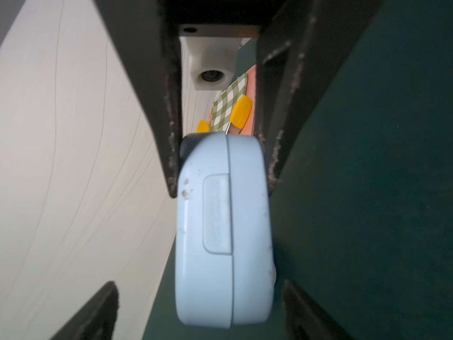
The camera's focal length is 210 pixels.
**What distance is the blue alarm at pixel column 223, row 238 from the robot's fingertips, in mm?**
31

